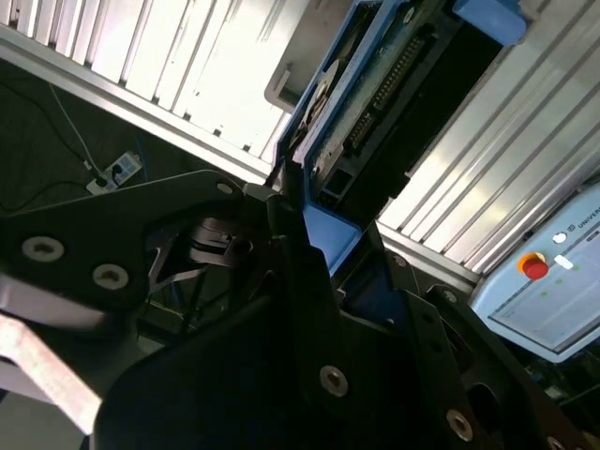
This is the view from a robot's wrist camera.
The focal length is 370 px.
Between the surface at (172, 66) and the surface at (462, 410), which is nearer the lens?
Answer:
the surface at (462, 410)
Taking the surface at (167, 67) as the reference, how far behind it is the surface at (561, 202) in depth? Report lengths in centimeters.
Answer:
7.9cm
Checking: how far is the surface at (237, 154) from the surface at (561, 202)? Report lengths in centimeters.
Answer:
43.7cm
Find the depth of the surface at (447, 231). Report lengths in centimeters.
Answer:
52.5cm
